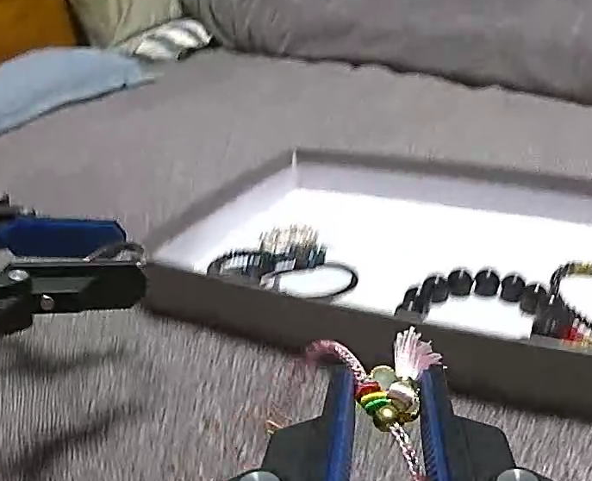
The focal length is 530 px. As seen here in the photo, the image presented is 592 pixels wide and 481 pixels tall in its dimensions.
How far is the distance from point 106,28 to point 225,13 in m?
0.313

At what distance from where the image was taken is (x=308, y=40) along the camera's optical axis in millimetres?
1011

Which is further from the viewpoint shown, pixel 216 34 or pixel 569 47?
pixel 216 34

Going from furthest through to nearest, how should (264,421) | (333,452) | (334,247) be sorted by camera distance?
(334,247) > (264,421) > (333,452)

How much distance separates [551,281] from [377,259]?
0.351 ft

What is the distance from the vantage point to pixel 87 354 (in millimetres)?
263

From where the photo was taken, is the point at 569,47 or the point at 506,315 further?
the point at 569,47

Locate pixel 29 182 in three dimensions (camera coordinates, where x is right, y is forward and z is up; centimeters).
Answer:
(-30.6, 55.0, 6.6)

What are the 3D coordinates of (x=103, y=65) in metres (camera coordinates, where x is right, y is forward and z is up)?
(-0.382, 0.948, 0.334)

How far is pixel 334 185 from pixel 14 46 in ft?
3.842

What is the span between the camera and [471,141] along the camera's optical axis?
1.730 ft

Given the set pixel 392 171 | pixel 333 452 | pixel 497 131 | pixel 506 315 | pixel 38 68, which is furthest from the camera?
pixel 38 68

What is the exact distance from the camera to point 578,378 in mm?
182

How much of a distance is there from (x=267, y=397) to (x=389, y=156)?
232 millimetres

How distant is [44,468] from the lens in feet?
0.625

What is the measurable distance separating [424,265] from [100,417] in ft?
0.663

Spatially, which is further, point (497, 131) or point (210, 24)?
point (210, 24)

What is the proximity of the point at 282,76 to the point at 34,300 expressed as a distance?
2.600 ft

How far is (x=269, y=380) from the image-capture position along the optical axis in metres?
0.235

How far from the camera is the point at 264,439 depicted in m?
0.201

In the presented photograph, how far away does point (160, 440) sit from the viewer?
0.205m

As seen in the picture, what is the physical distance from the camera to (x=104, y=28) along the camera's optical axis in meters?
1.204

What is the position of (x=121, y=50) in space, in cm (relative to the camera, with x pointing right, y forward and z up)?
(-43.3, 117.7, 45.1)
